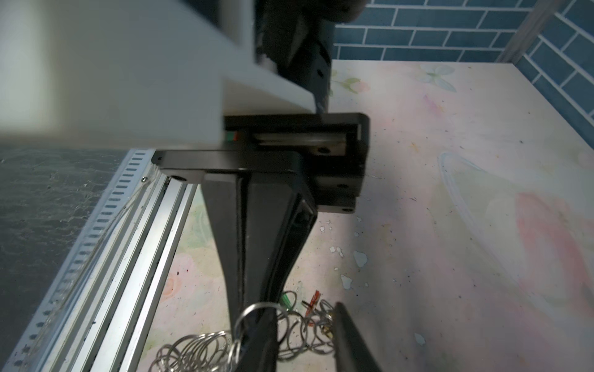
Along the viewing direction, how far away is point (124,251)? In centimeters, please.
27.9 centimeters
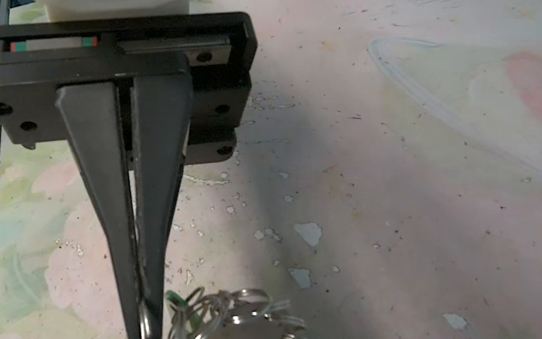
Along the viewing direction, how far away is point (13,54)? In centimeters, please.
11.1 centimeters
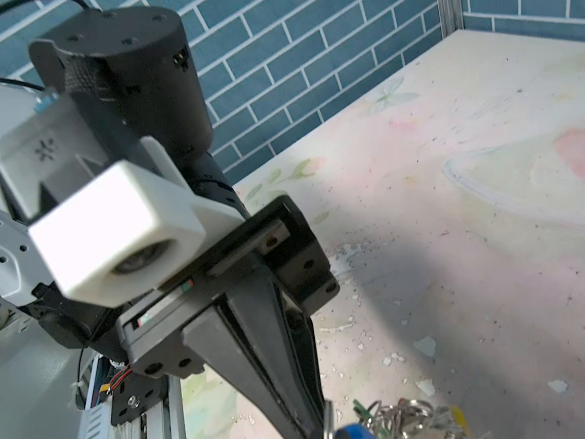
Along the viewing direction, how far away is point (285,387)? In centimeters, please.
12.5 centimeters
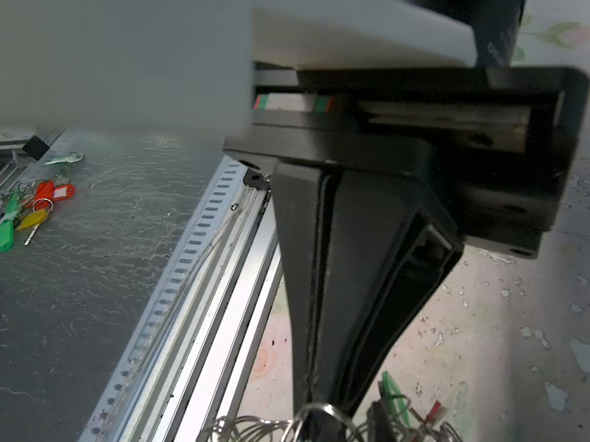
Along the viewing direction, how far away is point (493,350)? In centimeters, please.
22.1 centimeters
